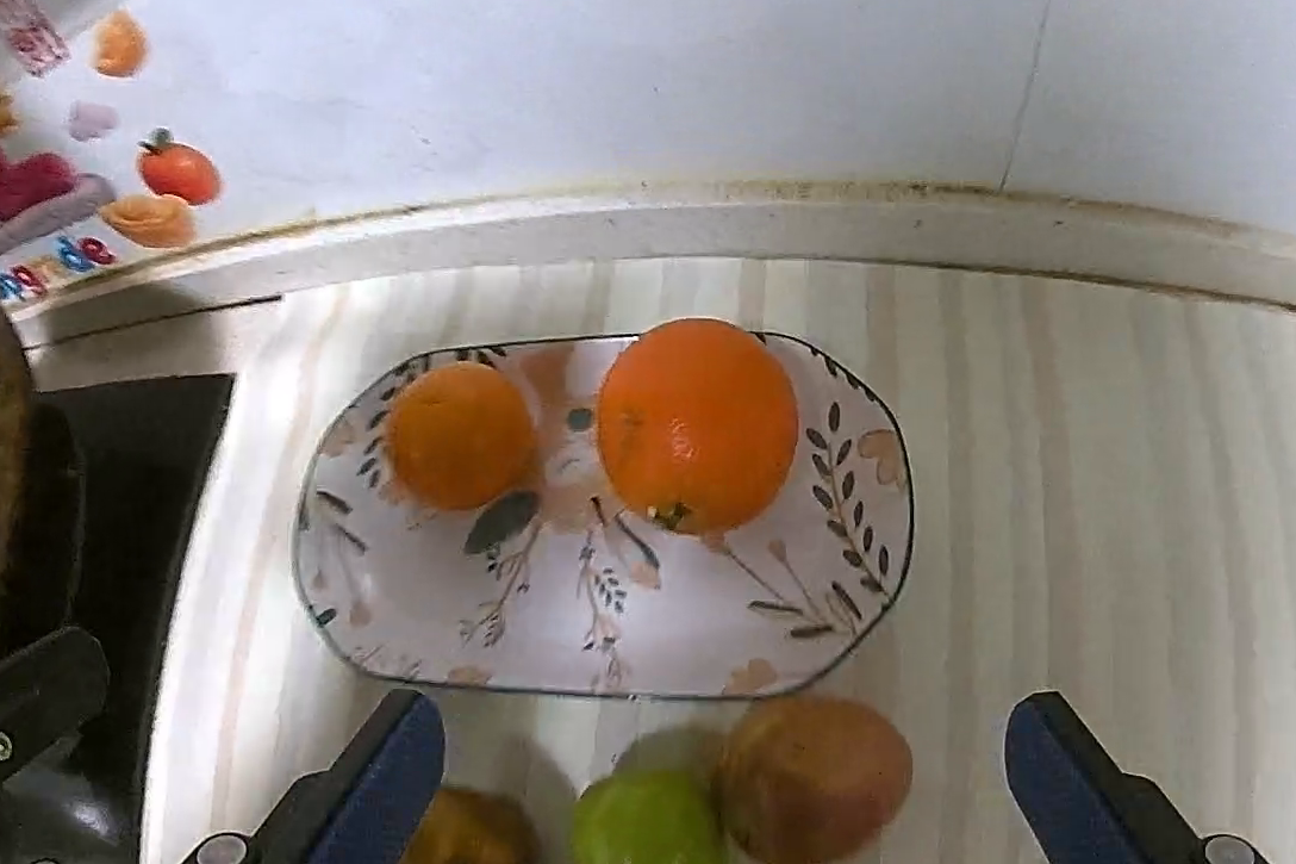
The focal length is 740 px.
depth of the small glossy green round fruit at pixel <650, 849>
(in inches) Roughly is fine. 9in
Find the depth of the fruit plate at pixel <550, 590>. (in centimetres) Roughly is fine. 31cm
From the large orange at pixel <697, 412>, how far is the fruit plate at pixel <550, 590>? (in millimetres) 111mm
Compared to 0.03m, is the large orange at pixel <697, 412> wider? Yep
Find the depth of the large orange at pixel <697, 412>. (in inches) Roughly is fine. 10in
